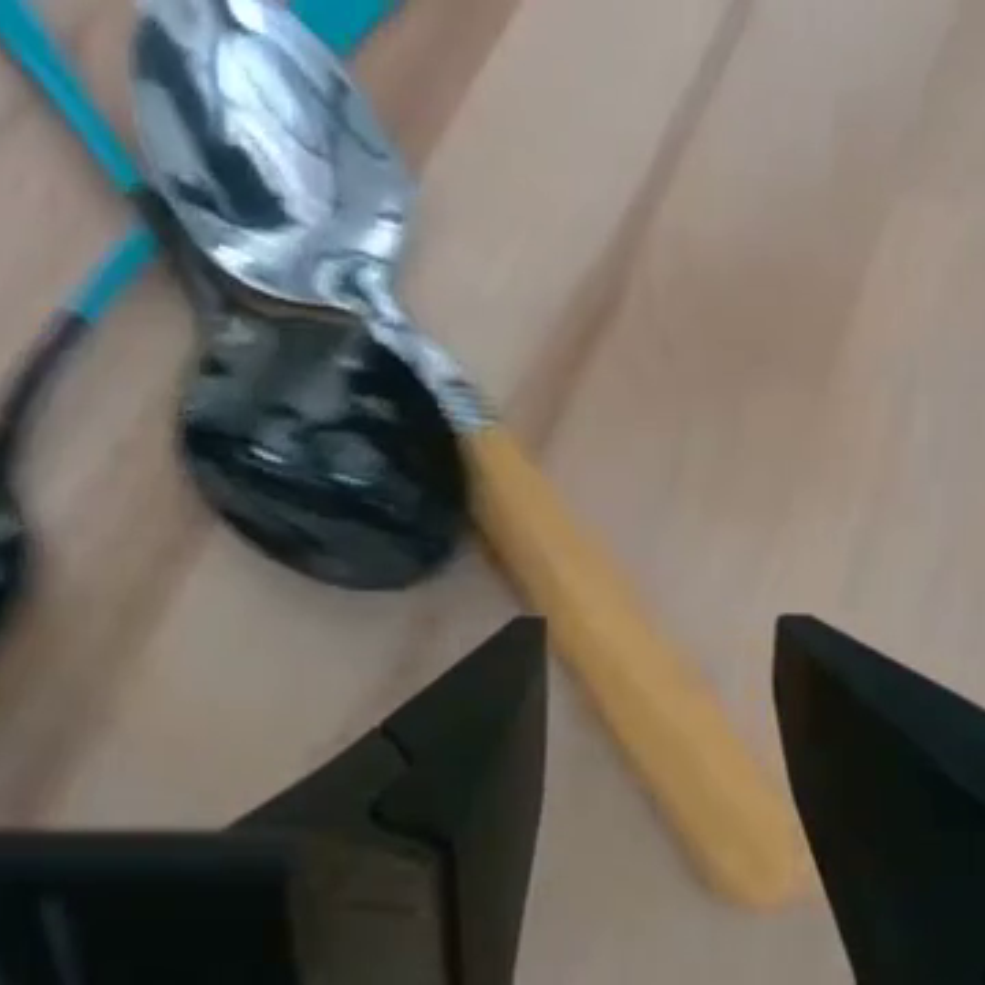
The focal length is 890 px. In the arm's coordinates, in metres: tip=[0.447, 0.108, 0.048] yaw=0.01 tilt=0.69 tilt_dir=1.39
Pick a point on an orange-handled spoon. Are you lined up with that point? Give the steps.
Orange-handled spoon: at (513, 559)
Where the gripper would land if lowered straight down: (592, 687)
Gap right in the picture ≈ -0.014 m
Gap up in the picture ≈ 0.022 m
Picture right, in the arm's axes = (cos(yaw), sin(yaw)) = (cos(0.01), sin(0.01)) = (1.000, 0.010)
Picture up, in the arm's axes = (-sin(yaw), cos(yaw)) = (-0.010, 1.000)
Move = gap right · picture right + gap up · picture up = -0.014 · (1.000, 0.010) + 0.022 · (-0.010, 1.000) = (-0.014, 0.022) m
Target = tip + move = (0.447, 0.108) + (-0.014, 0.022) = (0.433, 0.130) m
Distance to move = √((-0.014)² + 0.022²) = 0.026 m
Lined up (within 0.02 m)? 0.026 ≥ 0.02, so no
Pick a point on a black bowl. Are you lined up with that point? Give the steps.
Black bowl: at (324, 471)
Where the gripper would land if lowered straight down: (592, 687)
Gap right in the picture ≈ -0.045 m
Gap up in the picture ≈ 0.030 m
Picture right, in the arm's axes = (cos(yaw), sin(yaw)) = (cos(0.01), sin(0.01)) = (1.000, 0.010)
Picture up, in the arm's axes = (-sin(yaw), cos(yaw)) = (-0.010, 1.000)
Move = gap right · picture right + gap up · picture up = -0.045 · (1.000, 0.010) + 0.030 · (-0.010, 1.000) = (-0.045, 0.030) m
Target = tip + move = (0.447, 0.108) + (-0.045, 0.030) = (0.402, 0.138) m
Distance to move = √((-0.045)² + 0.030²) = 0.054 m
Lined up (within 0.02 m)? 0.054 ≥ 0.02, so no
